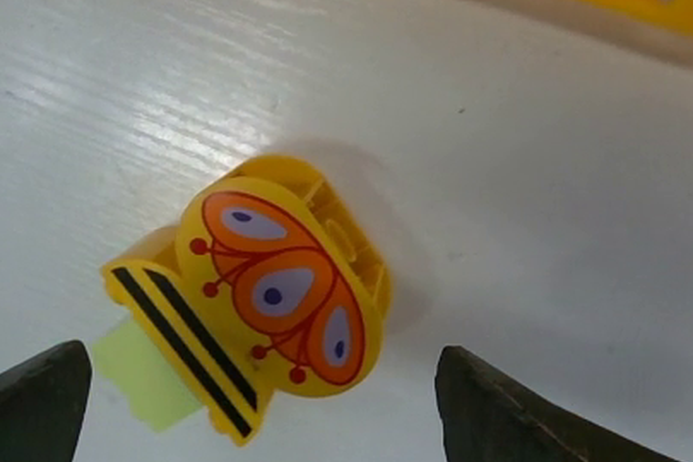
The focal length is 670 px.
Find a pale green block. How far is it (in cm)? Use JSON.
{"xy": [151, 385], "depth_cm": 19.0}
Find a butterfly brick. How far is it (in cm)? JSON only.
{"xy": [279, 291], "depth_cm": 17.0}
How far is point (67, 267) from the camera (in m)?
0.217
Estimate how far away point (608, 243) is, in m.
0.178
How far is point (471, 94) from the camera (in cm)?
17.3
